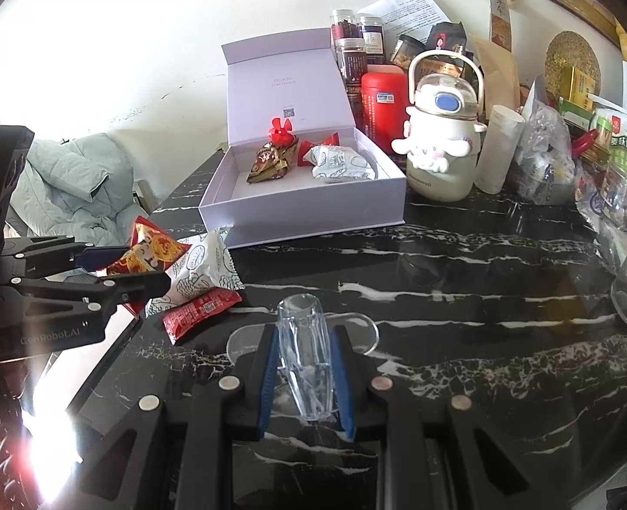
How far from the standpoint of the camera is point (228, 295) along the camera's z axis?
235 mm

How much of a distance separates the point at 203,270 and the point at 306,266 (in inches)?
3.89

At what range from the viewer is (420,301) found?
0.703 ft

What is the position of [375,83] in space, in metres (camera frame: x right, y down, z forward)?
(0.110, -0.298, 0.384)

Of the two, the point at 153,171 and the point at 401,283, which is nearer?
the point at 401,283

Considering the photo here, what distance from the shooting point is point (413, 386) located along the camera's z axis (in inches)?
6.27

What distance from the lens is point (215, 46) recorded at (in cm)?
52.3

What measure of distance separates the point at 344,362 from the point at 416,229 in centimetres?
23.9

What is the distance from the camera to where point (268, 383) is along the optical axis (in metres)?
0.08

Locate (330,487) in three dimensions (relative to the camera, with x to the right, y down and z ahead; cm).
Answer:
(1.2, 13.9, 11.4)

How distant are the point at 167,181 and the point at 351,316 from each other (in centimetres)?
89.4

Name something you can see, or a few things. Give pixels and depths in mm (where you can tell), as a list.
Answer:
- small clear glass (306, 353)
- small red packet (197, 314): 218 mm

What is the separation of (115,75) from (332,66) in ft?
2.47

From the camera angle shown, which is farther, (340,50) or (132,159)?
(132,159)

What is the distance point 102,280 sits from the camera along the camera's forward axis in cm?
11.6

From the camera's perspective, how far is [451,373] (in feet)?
0.53

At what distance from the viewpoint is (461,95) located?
0.22 m

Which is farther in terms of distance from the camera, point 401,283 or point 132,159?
point 132,159
